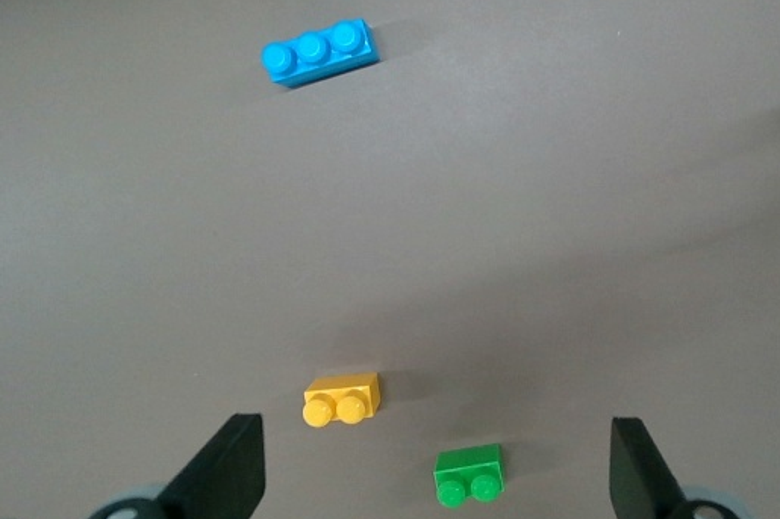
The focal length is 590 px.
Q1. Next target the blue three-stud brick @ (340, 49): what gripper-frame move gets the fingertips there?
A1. left 11.2 centimetres, then up 17.1 centimetres, then forward 37.1 centimetres

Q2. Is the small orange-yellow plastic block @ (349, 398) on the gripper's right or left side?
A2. left

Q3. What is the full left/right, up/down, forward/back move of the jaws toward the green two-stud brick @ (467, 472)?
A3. right 0.0 centimetres, then down 21.8 centimetres, then forward 36.5 centimetres

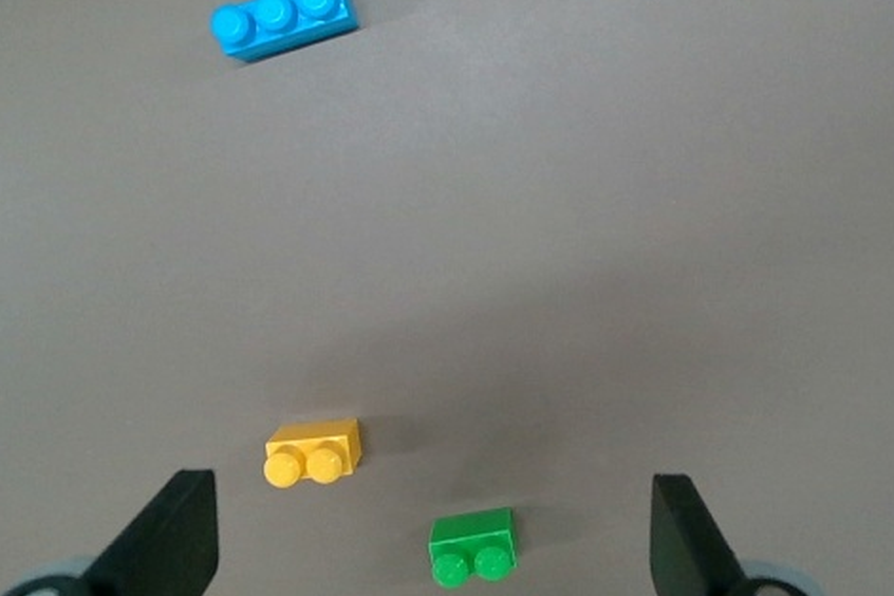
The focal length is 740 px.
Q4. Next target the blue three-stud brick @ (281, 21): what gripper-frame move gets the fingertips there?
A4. left 13.3 centimetres, then up 16.4 centimetres, then forward 36.8 centimetres

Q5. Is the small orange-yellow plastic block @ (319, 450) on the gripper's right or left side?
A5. left

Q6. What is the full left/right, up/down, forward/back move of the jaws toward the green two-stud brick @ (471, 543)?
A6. right 0.0 centimetres, then down 21.9 centimetres, then forward 36.5 centimetres

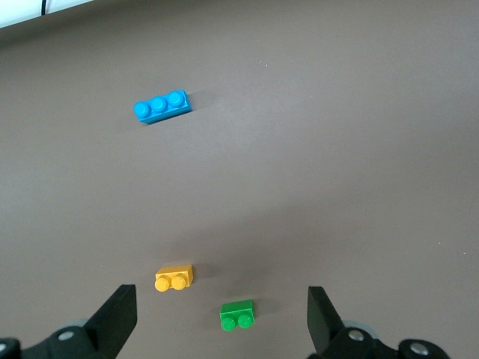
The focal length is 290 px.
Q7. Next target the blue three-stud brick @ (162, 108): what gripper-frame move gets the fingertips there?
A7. left 13.3 centimetres, then up 16.4 centimetres, then forward 36.9 centimetres

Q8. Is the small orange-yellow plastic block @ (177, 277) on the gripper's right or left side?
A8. left

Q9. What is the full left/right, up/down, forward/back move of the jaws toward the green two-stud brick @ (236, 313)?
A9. right 0.0 centimetres, then down 21.9 centimetres, then forward 36.5 centimetres

